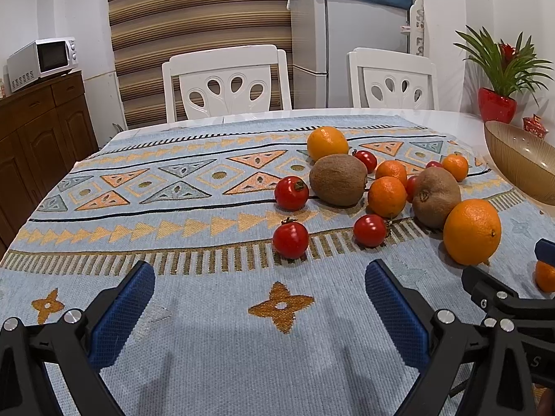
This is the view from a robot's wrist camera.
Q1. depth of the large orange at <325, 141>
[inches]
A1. 12.1 in

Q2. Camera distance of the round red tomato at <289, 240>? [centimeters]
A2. 19.1 cm

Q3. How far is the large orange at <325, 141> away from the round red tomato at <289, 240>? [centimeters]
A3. 16.5 cm

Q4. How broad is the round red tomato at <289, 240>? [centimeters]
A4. 2.8 cm

